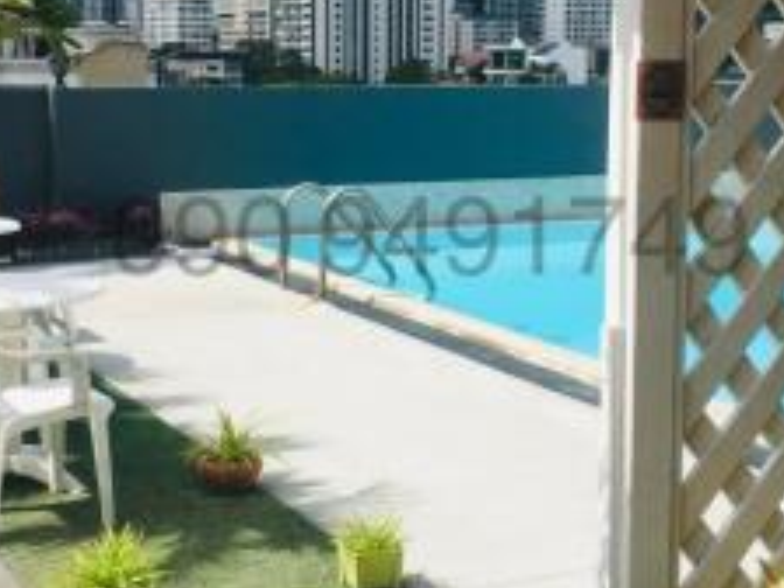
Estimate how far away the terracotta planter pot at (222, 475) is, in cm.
521.5
